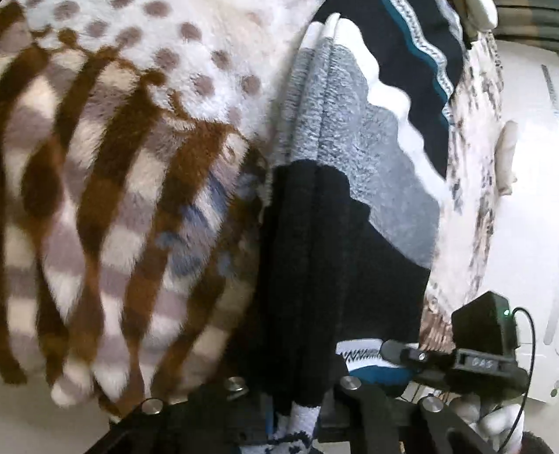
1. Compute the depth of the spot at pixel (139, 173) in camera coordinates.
0.083 m
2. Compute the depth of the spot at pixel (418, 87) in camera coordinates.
0.185 m
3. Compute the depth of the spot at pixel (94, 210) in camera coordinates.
0.074 m
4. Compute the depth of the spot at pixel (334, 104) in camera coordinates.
0.104 m
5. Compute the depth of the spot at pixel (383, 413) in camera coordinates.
0.057 m
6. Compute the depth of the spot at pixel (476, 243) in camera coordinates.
0.473 m
